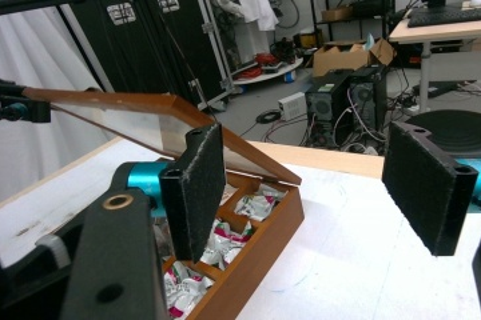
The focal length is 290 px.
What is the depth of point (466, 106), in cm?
182.7
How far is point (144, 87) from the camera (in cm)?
201.6
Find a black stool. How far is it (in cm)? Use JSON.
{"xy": [469, 135], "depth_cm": 82.9}
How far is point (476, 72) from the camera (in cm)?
145.6
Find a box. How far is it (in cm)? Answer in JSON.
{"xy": [344, 55], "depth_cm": 244.0}
